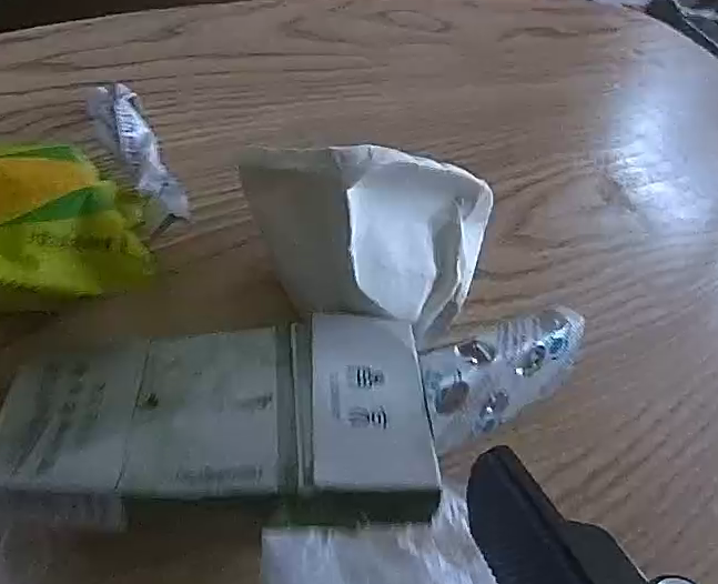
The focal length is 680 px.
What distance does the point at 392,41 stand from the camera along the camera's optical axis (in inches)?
14.57

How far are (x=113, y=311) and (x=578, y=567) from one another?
0.163m

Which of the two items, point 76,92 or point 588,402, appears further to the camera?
point 76,92

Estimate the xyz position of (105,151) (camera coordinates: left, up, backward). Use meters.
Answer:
(0.097, 0.055, -0.248)

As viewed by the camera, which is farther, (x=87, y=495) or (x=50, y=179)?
(x=50, y=179)

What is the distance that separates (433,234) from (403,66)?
193mm

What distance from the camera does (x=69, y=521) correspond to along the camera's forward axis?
0.424 feet

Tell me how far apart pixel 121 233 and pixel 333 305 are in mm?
59

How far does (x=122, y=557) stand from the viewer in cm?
15.5

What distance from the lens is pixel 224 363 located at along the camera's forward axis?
6.39 inches

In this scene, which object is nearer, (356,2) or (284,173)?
(284,173)

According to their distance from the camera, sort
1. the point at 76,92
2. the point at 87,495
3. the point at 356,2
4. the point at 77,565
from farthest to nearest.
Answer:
the point at 356,2 > the point at 76,92 > the point at 77,565 > the point at 87,495

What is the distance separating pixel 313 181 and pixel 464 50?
0.263 metres

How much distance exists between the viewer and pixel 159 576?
15.4 centimetres

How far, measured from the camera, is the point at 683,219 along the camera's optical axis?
330 millimetres

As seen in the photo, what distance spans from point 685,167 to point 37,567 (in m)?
0.383

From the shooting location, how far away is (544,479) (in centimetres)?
20.4

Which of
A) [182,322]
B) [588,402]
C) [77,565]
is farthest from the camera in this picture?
[588,402]

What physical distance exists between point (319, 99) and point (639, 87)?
25.1 cm

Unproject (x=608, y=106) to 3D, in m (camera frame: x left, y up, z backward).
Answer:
(-0.159, 0.110, -0.392)

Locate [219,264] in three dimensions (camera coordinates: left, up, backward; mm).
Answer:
(47, 9, -228)

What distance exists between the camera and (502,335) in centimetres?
19.4

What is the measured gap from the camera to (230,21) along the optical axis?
34.2 cm
